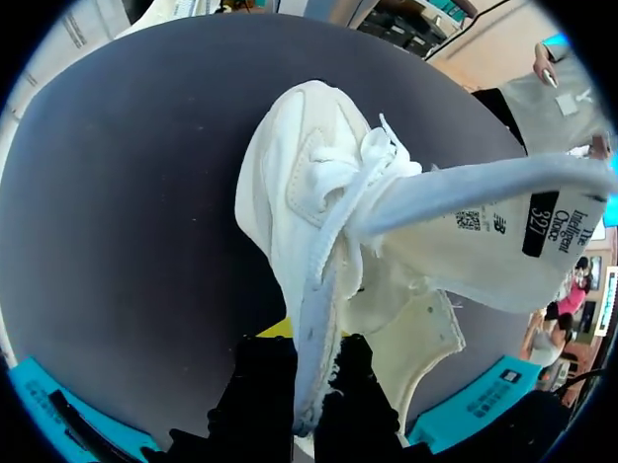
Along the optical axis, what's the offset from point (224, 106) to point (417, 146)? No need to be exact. About 54 millimetres.
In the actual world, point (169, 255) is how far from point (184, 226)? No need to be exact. It's about 29 millimetres.
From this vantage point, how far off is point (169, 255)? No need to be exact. It's roughly 151 millimetres from the lens.
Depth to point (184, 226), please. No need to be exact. It's roughly 157 millimetres from the lens.
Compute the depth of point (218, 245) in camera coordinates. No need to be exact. About 163 millimetres from the camera.
